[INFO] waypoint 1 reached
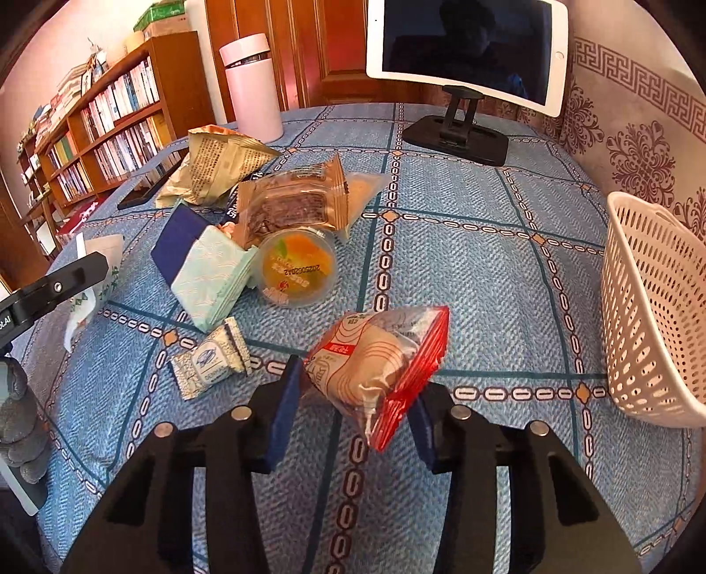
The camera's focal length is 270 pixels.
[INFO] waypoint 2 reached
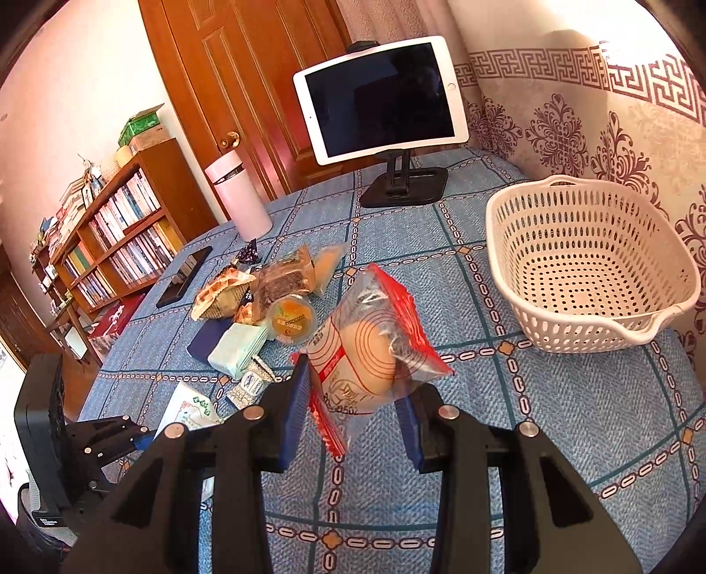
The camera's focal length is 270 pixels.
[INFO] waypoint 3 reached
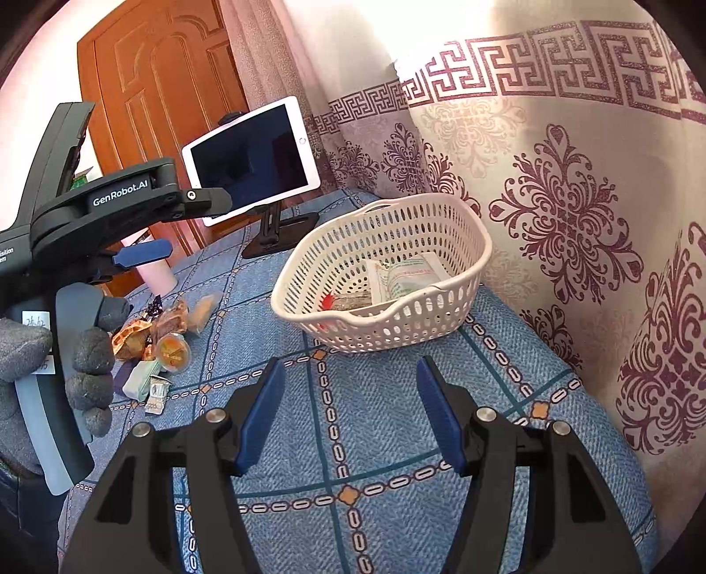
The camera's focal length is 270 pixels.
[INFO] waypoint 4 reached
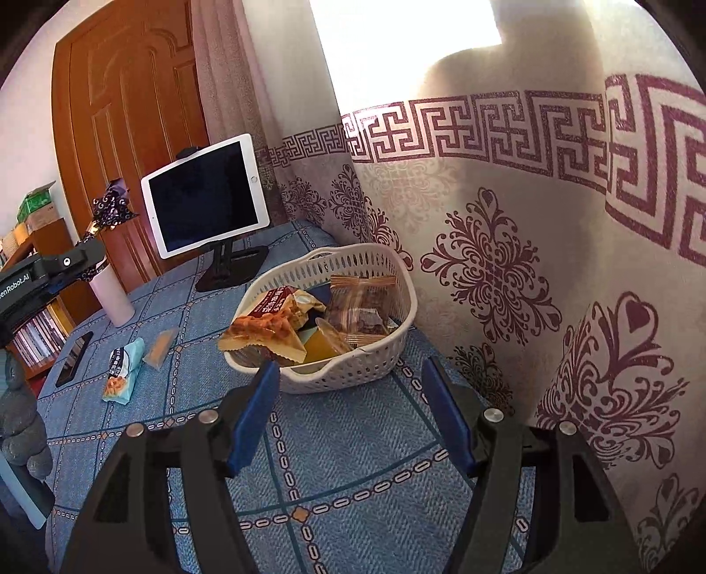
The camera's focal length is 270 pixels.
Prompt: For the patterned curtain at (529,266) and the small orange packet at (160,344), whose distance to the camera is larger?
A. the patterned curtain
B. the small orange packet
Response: B. the small orange packet

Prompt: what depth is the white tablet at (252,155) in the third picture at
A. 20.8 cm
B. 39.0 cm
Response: B. 39.0 cm

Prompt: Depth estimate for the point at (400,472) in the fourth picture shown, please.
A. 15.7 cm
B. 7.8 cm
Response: A. 15.7 cm

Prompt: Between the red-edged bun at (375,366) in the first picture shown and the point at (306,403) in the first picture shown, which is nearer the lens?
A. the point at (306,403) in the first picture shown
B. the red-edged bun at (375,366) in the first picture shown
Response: B. the red-edged bun at (375,366) in the first picture shown

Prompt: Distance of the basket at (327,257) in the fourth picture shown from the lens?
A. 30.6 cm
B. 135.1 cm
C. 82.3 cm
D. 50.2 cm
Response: A. 30.6 cm

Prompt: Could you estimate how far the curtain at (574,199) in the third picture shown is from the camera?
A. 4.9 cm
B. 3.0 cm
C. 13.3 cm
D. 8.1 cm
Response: C. 13.3 cm

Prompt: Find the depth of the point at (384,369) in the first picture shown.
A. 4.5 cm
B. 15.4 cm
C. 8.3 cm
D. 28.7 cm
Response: C. 8.3 cm

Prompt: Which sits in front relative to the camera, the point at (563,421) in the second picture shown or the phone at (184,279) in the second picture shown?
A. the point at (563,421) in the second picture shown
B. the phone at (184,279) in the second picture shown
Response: A. the point at (563,421) in the second picture shown

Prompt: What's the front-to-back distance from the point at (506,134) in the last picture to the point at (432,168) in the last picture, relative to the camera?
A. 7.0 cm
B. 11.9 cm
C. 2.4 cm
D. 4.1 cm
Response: A. 7.0 cm

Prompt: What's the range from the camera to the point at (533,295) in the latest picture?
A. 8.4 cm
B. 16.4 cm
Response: B. 16.4 cm

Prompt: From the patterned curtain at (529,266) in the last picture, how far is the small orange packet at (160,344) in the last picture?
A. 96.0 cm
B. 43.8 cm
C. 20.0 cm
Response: B. 43.8 cm

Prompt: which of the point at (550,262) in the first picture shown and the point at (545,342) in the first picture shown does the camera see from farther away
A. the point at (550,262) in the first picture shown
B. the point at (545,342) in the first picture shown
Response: A. the point at (550,262) in the first picture shown

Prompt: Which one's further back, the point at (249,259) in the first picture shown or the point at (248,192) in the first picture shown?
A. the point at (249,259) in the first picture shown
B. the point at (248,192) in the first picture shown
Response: B. the point at (248,192) in the first picture shown

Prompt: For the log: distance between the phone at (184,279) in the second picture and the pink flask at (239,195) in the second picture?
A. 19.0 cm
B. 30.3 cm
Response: A. 19.0 cm

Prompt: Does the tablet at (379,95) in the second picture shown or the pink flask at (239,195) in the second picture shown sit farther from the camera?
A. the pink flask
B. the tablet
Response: A. the pink flask

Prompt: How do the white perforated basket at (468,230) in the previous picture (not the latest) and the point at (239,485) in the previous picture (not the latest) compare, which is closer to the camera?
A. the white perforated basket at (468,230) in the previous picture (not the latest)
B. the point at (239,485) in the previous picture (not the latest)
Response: B. the point at (239,485) in the previous picture (not the latest)

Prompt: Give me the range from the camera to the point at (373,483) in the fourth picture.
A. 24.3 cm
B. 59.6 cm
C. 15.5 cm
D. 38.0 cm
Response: C. 15.5 cm

